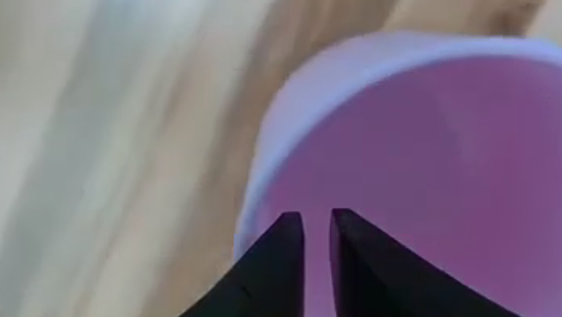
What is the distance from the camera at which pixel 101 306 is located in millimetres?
199

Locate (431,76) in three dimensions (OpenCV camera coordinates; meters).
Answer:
(0.047, -0.026, 0.162)

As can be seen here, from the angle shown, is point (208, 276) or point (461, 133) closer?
point (461, 133)

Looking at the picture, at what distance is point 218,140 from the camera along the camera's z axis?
0.598ft

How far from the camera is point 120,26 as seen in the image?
0.17 metres

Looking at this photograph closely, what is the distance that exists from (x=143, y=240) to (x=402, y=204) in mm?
95

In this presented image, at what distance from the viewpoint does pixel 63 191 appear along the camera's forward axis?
18.6cm

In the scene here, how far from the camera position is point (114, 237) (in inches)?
7.54

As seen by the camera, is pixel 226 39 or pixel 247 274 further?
pixel 226 39

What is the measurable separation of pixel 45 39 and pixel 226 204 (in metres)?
0.08

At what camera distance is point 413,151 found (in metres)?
0.17

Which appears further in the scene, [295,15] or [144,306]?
[144,306]

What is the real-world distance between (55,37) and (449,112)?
132mm

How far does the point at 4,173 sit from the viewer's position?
184 millimetres

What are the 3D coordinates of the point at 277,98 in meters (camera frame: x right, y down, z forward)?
(-0.001, -0.020, 0.169)

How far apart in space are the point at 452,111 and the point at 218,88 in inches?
3.02

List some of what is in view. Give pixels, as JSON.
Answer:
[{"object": "light purple mug", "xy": [500, 184]}]

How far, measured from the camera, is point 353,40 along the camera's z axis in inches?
6.75
